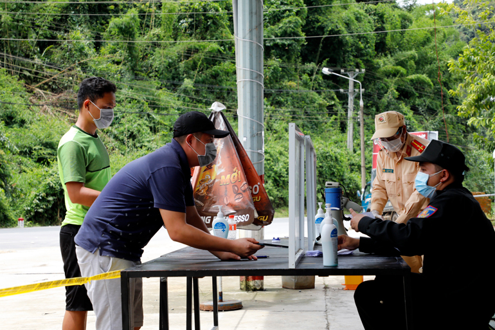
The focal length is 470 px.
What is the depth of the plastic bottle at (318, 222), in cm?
340.4
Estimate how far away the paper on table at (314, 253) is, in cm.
308.6
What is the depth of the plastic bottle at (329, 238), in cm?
246.1
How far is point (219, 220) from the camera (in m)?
3.596
